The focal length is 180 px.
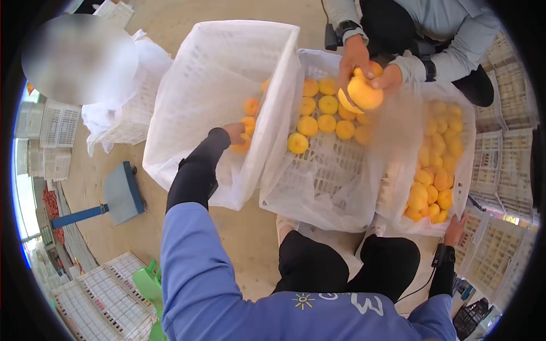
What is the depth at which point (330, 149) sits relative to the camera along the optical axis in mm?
629

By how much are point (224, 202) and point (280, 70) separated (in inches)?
13.35

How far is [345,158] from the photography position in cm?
62.6

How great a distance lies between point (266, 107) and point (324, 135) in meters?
0.316

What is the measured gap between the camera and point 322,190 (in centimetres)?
64.0

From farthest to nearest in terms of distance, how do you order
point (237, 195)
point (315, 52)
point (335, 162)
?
point (335, 162) → point (315, 52) → point (237, 195)

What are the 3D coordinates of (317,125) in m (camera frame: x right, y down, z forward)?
(0.139, -0.156, 0.600)

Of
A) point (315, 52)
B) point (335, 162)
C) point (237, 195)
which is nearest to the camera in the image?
point (237, 195)

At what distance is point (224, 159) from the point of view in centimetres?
56.4

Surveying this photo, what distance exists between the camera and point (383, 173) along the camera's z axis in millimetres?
495

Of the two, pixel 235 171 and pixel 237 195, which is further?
pixel 235 171

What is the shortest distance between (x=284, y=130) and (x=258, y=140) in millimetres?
174

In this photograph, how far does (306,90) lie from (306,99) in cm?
3.7

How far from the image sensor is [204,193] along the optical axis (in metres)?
0.293

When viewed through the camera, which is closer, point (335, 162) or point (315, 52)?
point (315, 52)

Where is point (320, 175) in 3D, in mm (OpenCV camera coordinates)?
(157, 24, 637)

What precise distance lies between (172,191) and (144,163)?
26.0 centimetres

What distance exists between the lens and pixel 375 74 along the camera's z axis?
0.808ft

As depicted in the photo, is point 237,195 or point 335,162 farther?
point 335,162

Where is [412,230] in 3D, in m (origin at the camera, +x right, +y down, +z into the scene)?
(0.365, 0.167, 0.347)

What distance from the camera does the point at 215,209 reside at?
28.00 inches

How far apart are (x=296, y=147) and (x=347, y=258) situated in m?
0.530

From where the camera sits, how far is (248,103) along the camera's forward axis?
62.1 centimetres
